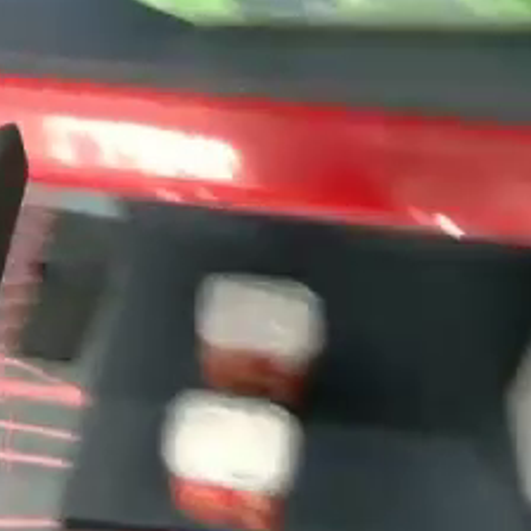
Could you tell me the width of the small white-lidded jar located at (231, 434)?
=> Roughly 8.9 cm.
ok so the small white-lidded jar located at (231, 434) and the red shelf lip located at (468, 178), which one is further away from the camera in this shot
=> The small white-lidded jar.
